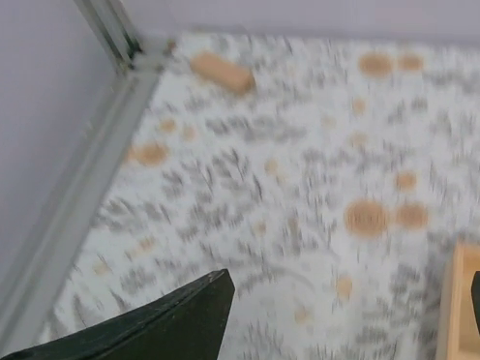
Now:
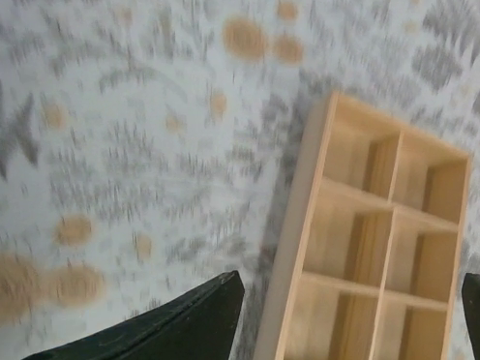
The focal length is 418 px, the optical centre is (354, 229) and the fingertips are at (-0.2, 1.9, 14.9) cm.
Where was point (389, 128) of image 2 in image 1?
out of view
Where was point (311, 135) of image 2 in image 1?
[445, 298]
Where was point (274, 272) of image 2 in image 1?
out of view
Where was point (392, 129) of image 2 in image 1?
out of view
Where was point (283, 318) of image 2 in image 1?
out of view
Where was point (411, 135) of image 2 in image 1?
out of view
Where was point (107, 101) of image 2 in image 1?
[244, 305]
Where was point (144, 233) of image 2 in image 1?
out of view
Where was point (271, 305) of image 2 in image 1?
out of view
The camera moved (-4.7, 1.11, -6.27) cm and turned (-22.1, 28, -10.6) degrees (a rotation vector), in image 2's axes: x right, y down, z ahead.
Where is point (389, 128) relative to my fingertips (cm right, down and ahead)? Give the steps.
Match in image 1: out of view, so can't triangulate
Depth ~ 38.1 cm
Right of the camera = (x - centre x) * depth / focal length = (389 - 354) * 38.1 / 418 = 3.2 cm
Down from the camera = (y - centre y) * depth / focal length = (128 - 229) * 38.1 / 418 = -9.2 cm
From the fingertips = (right, down, depth) - fingertips = (3.2, -9.2, 38.1) - (-0.2, 1.9, 14.9) = (3.4, -11.1, 23.2) cm
Would the fingertips close on that exact spot? no
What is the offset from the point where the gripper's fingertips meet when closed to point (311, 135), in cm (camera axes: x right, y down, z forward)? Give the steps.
Match in image 1: (445, 298)
Lens distortion: small
Without the rotation = (445, 298) rotated by (22.1, -28, 10.6) degrees = (236, 128)
Disparity in x = 236 - 311 = -75 px
Pixels from centre = 236 - 354 = -118 px
Depth = (focal length * move right - pixels from centre * move ahead) / disparity = (418 * (-4.7) - (-118) * (-6.27)) / (-75) = (-1964.6 - 739.86) / (-75) = -2704.46 / (-75) = 36.1 cm
Right of the camera = (x - centre x) * depth / focal length = (311 - 354) * 36.1 / 418 = -3.7 cm
Down from the camera = (y - centre y) * depth / focal length = (135 - 229) * 36.1 / 418 = -8.1 cm
From the fingertips = (right, down, depth) - fingertips = (-3.7, -8.1, 36.1) - (-0.2, 1.9, 14.9) = (-3.5, -10.0, 21.2) cm
Would the fingertips close on that exact spot? no
